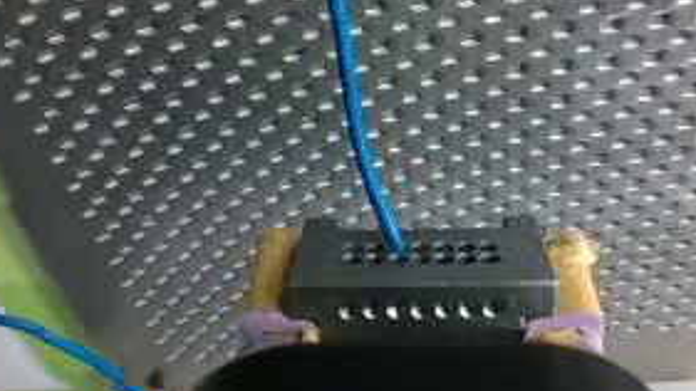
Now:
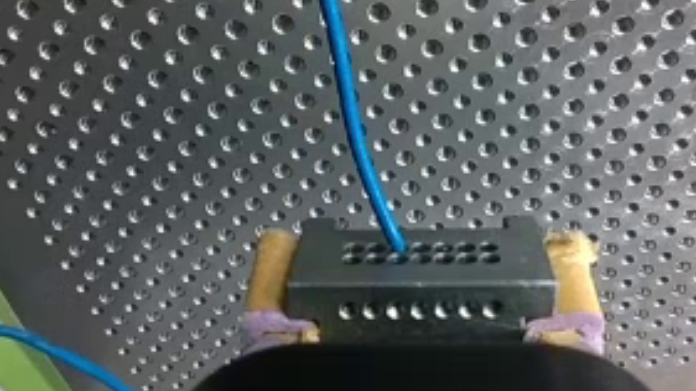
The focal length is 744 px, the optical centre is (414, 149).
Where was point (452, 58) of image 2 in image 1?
[485, 10]
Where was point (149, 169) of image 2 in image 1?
[178, 118]
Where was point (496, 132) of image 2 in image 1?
[526, 88]
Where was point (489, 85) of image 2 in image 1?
[521, 39]
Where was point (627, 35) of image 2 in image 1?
out of view
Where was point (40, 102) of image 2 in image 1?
[72, 46]
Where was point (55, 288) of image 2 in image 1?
[80, 236]
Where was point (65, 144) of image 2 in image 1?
[95, 90]
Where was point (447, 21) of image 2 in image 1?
out of view
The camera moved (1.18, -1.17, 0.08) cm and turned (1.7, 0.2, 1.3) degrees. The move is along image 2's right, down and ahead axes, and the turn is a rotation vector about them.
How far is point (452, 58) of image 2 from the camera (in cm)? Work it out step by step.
Same point in image 1: (485, 10)
Lens distortion: small
Corrected for the turn = (485, 10) rotated by (-1.7, -0.2, -1.3) degrees = (479, 31)
Shift in x = 479 − 452 = 27 px
Pixels from centre = 479 − 414 = 65 px
Depth = (focal length × move right − pixels from centre × move ahead) / shift = (744 × 1.18 − 65 × 0.08) / 27 = (877.92 − 5.2) / 27 = 872.72 / 27 = 32.3 cm
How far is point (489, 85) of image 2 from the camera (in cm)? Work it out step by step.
Same point in image 1: (521, 39)
Lens distortion: small
Corrected for the turn = (521, 39) rotated by (-1.7, -0.2, -1.3) degrees = (516, 59)
Shift in x = 516 − 489 = 27 px
Pixels from centre = 516 − 414 = 102 px
Depth = (focal length × move right − pixels from centre × move ahead) / shift = (744 × 1.18 − 102 × 0.08) / 27 = (877.92 − 8.16) / 27 = 869.76 / 27 = 32.2 cm
